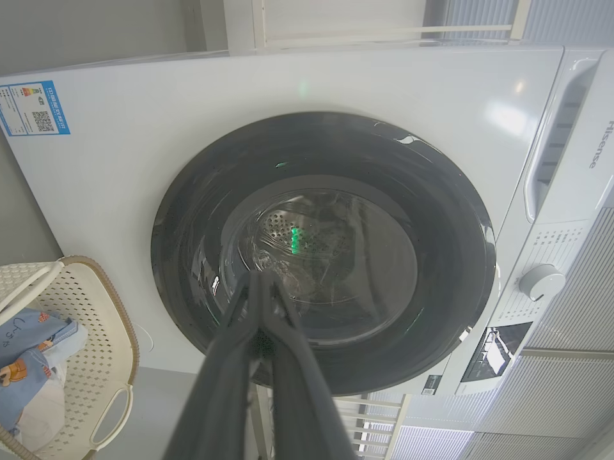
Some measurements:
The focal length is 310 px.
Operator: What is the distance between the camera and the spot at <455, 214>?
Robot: 375 mm
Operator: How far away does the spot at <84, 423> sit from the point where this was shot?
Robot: 437 mm
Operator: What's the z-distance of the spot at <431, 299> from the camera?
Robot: 456 mm
